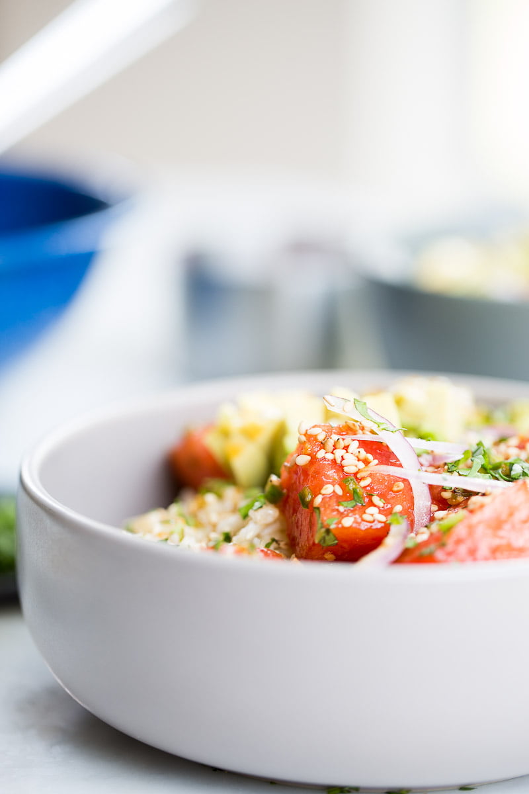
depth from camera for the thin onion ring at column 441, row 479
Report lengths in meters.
About 0.343 meters.
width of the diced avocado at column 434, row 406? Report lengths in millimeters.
It's about 18 millimeters across.
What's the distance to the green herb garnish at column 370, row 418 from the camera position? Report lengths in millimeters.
361 millimeters or so.
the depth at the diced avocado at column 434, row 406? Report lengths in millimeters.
Maybe 413 millimeters.
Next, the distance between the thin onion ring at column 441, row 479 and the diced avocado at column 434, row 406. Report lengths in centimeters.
roughly 7.2 centimeters
